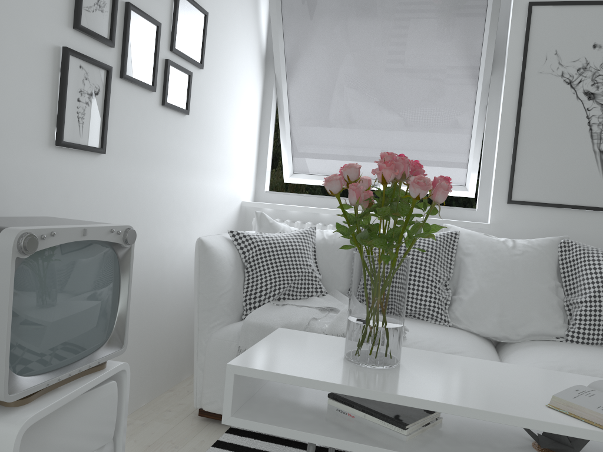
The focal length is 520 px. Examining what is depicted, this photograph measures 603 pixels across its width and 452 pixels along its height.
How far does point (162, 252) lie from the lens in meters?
2.32

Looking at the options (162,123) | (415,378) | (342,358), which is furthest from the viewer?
(162,123)

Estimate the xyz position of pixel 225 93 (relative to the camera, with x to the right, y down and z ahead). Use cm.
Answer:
(-41, -71, 278)

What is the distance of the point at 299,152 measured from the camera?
11.8 feet

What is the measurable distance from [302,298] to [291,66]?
1579 mm

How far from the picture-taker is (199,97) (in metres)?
2.51

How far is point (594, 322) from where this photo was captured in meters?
2.17

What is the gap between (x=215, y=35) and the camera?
8.53 ft

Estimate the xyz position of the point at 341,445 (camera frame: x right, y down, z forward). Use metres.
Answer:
(0.10, 0.54, 1.29)

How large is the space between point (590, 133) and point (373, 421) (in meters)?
2.11

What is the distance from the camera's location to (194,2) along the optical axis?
2336mm

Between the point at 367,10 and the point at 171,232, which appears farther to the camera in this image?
the point at 367,10

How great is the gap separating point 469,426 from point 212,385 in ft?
3.57

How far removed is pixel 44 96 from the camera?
5.13 feet

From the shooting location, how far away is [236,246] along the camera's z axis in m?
2.41

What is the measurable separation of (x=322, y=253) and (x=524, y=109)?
1.34 m

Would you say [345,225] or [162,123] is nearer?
[162,123]

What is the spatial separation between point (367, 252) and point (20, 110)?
3.51ft

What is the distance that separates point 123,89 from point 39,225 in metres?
0.95

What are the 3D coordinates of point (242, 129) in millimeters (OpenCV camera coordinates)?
(-343, -568, 3060)

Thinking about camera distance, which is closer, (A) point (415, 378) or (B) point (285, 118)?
(A) point (415, 378)

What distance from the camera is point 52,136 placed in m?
1.61

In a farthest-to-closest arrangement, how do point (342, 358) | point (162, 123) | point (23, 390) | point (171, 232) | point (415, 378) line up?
point (171, 232), point (162, 123), point (342, 358), point (415, 378), point (23, 390)
